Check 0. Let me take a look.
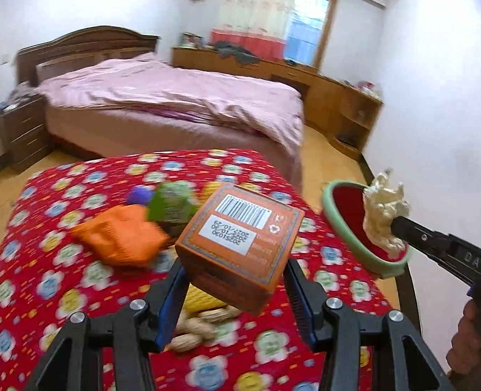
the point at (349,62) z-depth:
257.3 cm
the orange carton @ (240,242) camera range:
8.6 cm
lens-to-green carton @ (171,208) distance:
26.1 cm
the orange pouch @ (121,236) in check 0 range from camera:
22.4 cm
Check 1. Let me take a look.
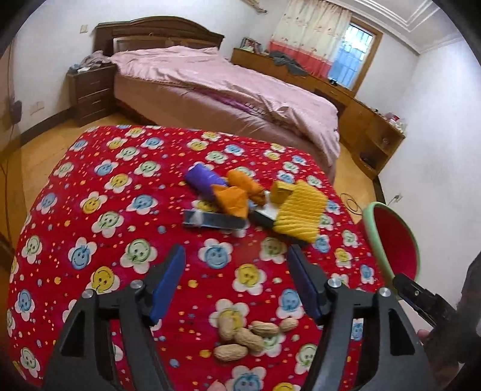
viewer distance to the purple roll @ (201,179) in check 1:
25.0 cm
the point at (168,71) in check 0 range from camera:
194.8 cm
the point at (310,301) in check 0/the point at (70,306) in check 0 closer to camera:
the point at (310,301) in check 0
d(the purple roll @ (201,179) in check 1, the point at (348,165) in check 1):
238.6 cm
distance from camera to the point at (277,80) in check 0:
284.6 cm
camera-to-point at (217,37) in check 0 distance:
290.6 cm
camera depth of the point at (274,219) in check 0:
9.3 cm
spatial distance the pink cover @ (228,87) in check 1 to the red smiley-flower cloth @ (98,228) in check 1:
102.1 cm
